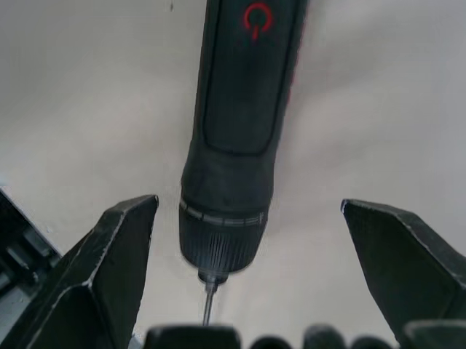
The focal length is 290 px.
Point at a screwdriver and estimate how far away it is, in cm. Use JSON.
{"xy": [237, 139], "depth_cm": 10.4}
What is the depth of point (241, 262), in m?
0.120
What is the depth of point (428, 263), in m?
0.064
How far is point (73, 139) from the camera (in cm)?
14.0
